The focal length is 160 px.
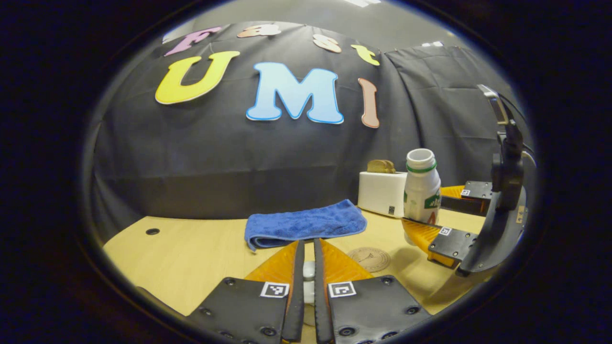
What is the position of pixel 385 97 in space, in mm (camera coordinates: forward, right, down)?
(625, 415, -465)

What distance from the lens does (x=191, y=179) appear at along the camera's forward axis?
1.291 feet

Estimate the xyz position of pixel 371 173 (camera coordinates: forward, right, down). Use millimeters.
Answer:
(515, 235, -5)

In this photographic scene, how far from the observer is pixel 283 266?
8.9 cm

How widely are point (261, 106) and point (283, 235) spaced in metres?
0.471

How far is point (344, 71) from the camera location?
1.941 feet

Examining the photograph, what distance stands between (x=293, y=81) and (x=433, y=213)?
25.43 inches

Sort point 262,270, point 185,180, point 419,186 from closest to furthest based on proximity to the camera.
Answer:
point 262,270 < point 419,186 < point 185,180

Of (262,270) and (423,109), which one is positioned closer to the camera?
(262,270)

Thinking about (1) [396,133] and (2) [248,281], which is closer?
(2) [248,281]

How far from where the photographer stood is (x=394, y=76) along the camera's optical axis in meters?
0.586

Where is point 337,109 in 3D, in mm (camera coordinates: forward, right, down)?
(558, 125, -306)

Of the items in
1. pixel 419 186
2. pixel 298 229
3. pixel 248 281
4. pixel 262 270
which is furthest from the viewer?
pixel 298 229

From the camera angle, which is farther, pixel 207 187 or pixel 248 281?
pixel 207 187

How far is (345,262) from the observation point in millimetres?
93

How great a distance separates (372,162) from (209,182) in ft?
1.874

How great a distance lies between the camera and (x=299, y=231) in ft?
1.123

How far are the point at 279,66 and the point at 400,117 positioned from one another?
2.086 feet

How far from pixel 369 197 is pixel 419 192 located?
37.4cm

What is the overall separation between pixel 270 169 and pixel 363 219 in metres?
0.337

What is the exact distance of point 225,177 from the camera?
438 millimetres

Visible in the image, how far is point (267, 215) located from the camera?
0.466 m

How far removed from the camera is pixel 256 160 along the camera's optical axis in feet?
1.542
